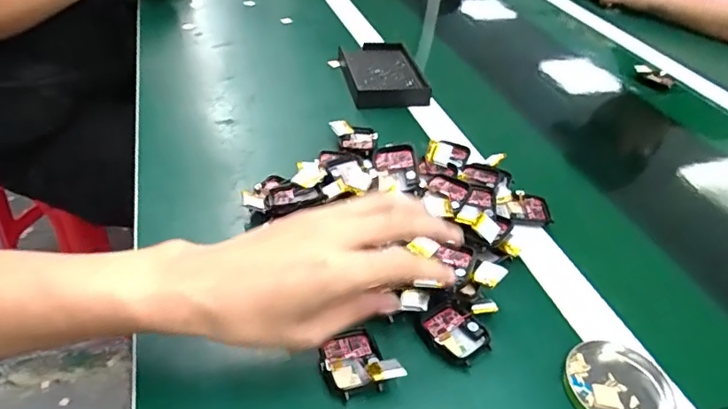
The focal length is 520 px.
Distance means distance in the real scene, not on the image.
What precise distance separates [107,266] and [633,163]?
50.22 inches

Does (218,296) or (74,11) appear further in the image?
(74,11)

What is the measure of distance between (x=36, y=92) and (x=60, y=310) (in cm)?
60.0

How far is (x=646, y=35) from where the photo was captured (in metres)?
1.015

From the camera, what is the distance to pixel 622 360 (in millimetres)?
354

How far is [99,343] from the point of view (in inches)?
44.41

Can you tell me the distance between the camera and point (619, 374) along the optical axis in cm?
34.8

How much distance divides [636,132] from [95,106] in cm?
114.6

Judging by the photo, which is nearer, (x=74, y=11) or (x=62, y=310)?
(x=62, y=310)

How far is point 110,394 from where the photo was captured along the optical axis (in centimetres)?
104.6

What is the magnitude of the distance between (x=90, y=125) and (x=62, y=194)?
0.481 feet

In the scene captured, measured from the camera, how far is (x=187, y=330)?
280 millimetres

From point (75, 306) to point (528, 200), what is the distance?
1.216 ft

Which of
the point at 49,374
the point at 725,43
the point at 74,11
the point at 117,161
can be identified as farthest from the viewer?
the point at 49,374

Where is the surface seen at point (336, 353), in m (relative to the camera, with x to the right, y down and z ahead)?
(-0.018, 0.096, 0.336)

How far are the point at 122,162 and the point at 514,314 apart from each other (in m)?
0.677

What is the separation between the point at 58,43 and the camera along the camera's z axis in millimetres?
737

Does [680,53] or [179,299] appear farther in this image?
[680,53]

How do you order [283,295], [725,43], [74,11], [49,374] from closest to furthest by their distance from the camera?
[283,295] → [74,11] → [725,43] → [49,374]

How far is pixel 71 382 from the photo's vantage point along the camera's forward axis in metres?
1.068

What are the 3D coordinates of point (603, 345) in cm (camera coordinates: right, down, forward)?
(16.3, 9.6, 35.6)

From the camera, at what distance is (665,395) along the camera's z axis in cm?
33.4

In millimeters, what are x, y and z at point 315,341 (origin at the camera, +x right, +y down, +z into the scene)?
(-27, 76, 290)
